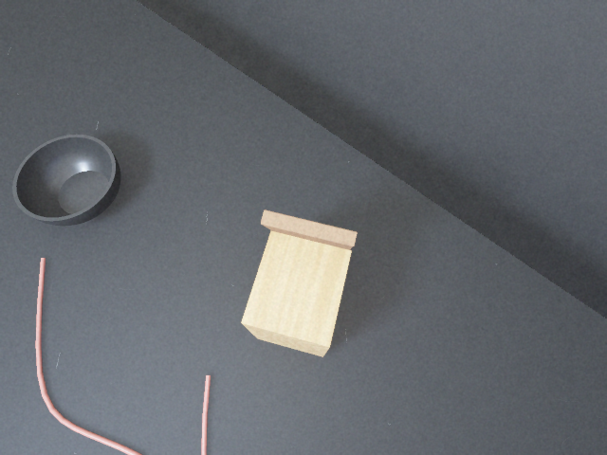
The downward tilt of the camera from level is 67 deg.
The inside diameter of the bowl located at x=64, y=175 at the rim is 9 cm.
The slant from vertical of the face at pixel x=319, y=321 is 90 deg.
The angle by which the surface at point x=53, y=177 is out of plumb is 47 deg.
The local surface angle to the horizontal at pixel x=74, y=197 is 0 deg.
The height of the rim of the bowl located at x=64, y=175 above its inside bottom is 4 cm.
